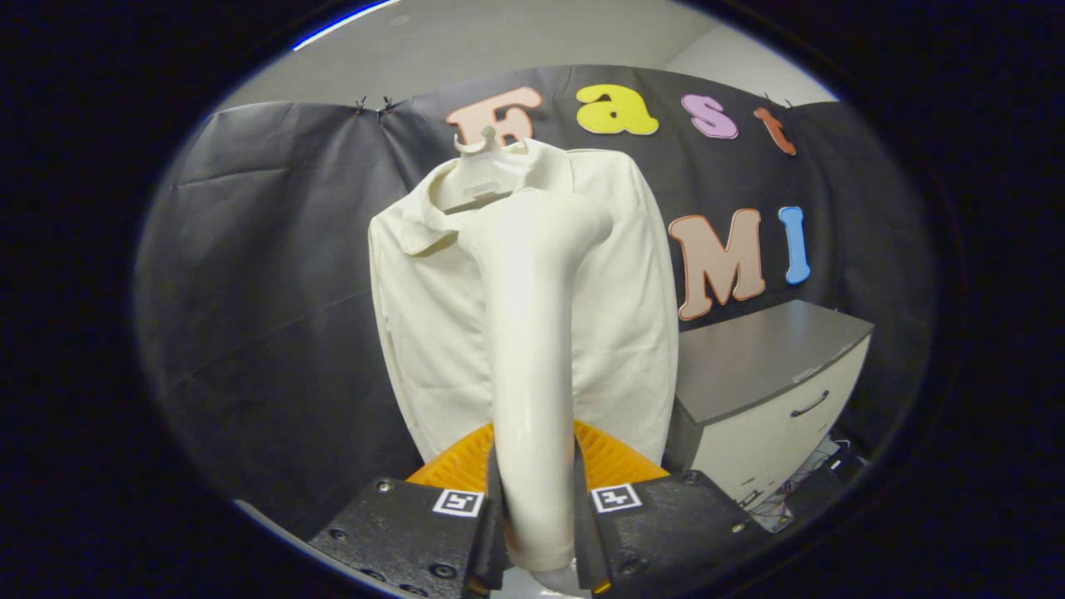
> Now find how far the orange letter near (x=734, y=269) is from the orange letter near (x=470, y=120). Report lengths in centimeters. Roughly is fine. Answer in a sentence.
Between the orange letter near (x=470, y=120) and the orange letter near (x=734, y=269), the distance is 88 centimeters.
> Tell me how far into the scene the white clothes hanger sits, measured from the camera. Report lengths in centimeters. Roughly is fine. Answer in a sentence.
The white clothes hanger lies at roughly 30 centimeters from the camera.
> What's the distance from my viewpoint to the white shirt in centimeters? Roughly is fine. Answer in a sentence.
Relative to the camera, the white shirt sits at a depth of 32 centimeters.
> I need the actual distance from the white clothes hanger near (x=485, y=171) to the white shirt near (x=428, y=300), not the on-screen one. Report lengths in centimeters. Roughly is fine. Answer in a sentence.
Going straight from the white clothes hanger near (x=485, y=171) to the white shirt near (x=428, y=300) covers 20 centimeters.
